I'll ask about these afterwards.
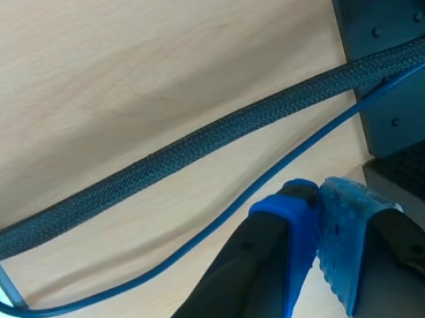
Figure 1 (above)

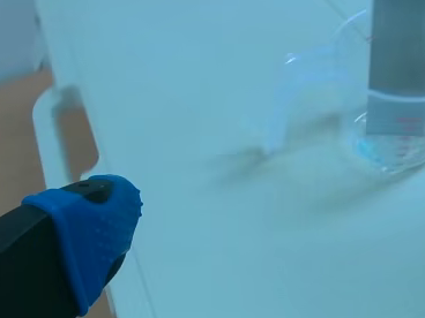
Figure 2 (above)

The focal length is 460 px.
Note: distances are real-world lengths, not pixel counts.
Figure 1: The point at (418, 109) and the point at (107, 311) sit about 238 millimeters from each other.
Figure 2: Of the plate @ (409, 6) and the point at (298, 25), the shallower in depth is the plate @ (409, 6).
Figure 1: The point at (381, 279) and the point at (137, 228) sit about 203 millimeters from each other.
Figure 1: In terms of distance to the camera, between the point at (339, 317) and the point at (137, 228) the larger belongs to the point at (339, 317).
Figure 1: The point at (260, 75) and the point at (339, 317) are 191 millimeters apart.
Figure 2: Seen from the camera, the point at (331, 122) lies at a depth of 351 millimeters.
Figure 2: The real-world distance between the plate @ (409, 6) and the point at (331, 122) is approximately 105 millimeters.
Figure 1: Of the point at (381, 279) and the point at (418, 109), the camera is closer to the point at (381, 279).
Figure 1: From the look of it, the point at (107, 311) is 291 millimeters from the camera.
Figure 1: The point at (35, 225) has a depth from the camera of 241 millimeters.
